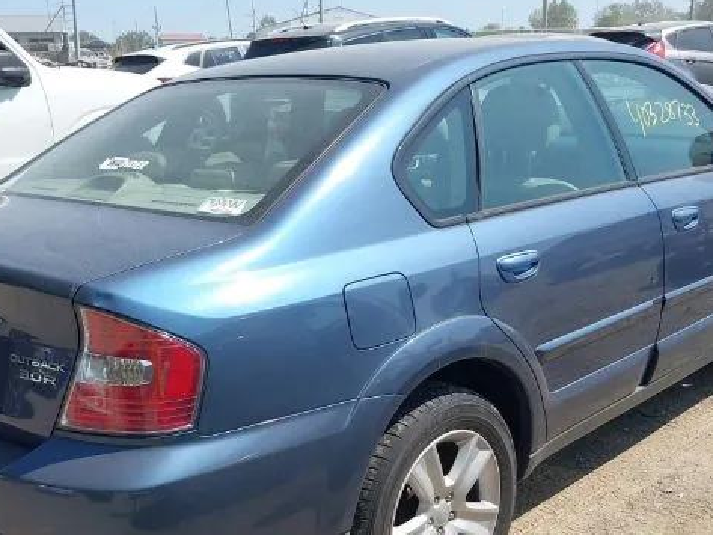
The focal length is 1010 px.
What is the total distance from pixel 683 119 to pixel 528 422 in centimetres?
168

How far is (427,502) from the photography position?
2800 millimetres

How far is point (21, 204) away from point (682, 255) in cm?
233

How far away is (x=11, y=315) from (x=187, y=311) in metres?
0.47

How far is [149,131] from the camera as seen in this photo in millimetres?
3358

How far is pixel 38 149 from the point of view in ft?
23.1

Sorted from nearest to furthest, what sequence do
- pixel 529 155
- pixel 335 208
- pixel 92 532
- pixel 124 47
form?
1. pixel 92 532
2. pixel 335 208
3. pixel 529 155
4. pixel 124 47

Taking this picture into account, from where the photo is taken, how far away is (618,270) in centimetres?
343

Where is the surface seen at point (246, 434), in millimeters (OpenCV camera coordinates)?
(-254, 387, 2307)

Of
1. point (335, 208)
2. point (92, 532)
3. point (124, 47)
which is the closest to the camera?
point (92, 532)

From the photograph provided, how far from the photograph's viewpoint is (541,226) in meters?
3.16

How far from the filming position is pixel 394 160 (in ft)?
9.28

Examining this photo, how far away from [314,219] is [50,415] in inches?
31.8

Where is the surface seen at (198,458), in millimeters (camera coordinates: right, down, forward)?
(-355, 429, 2230)

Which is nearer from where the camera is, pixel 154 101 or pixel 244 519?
pixel 244 519

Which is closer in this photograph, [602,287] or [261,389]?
[261,389]

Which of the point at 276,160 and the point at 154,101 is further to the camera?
the point at 154,101

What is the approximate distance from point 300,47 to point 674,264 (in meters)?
7.39

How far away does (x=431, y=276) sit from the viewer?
8.97ft

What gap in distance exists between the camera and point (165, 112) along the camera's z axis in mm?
3453

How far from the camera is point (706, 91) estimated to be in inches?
174

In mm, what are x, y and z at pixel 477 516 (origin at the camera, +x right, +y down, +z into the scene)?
(355, 733, 2954)

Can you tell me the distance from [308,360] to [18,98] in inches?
212
